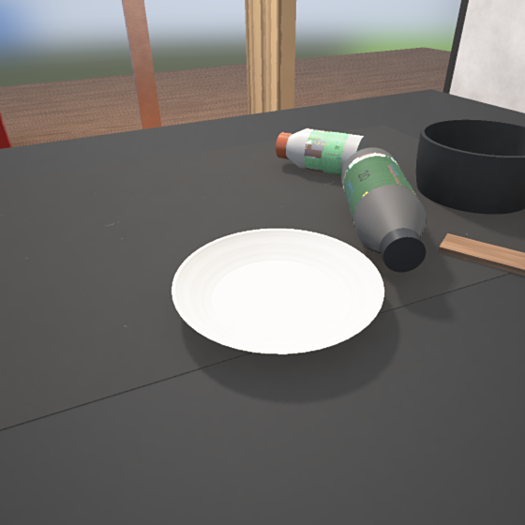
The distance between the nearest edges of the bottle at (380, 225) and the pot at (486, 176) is 0.031 m.
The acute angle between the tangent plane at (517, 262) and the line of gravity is 88 deg.
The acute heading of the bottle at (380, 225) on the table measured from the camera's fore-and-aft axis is 3 deg.
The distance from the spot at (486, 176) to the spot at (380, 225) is 0.146 m.
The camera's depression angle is 33 deg.
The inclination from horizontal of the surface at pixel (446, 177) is 86 deg.
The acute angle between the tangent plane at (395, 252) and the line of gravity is 0 deg.
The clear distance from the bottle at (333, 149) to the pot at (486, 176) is 0.058 m.
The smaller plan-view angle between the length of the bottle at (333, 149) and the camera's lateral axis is 28 deg.
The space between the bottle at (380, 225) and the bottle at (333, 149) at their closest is 0.043 m.
